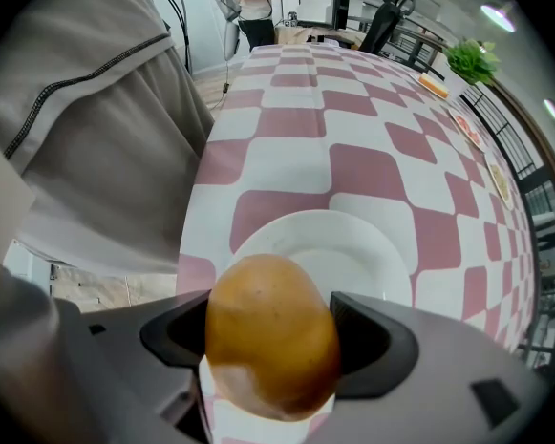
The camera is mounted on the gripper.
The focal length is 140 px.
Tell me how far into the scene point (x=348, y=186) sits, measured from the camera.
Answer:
5.2 inches
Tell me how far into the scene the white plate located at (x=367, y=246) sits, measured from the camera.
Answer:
4.4 inches
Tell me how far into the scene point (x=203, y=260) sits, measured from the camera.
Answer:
4.8 inches
